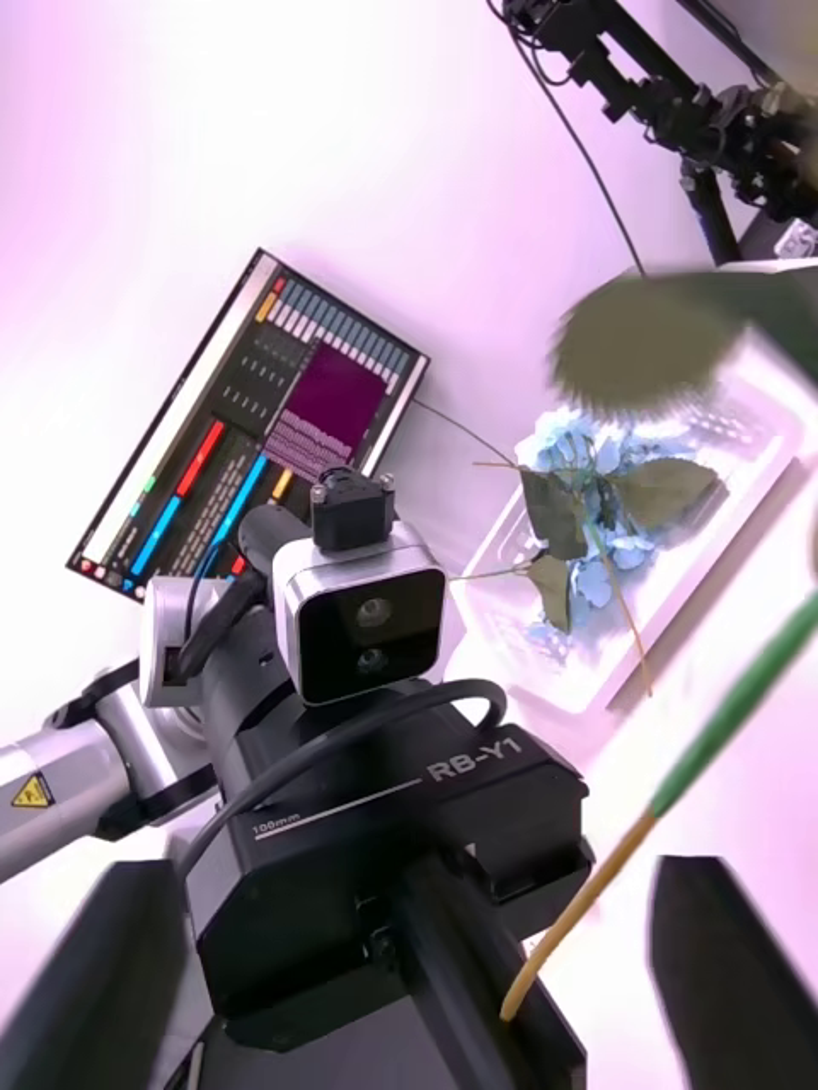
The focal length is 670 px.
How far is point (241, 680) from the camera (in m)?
0.27
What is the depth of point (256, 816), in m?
0.18
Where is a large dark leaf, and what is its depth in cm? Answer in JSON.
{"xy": [553, 513], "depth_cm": 70.7}
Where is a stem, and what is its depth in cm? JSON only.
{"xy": [612, 573], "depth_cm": 73.5}
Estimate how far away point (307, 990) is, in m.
0.18
